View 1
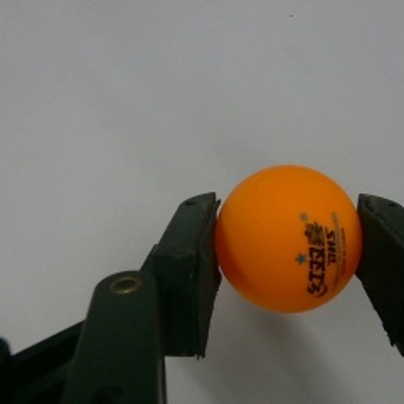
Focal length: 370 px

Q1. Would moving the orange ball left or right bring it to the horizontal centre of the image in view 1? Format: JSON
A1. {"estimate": "left"}

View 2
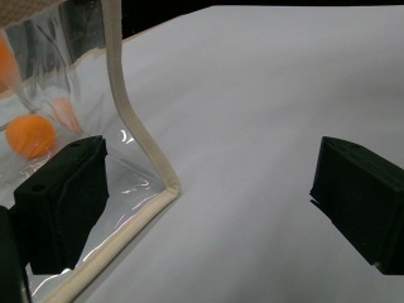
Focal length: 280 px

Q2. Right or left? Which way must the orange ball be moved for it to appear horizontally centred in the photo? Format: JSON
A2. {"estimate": "right"}

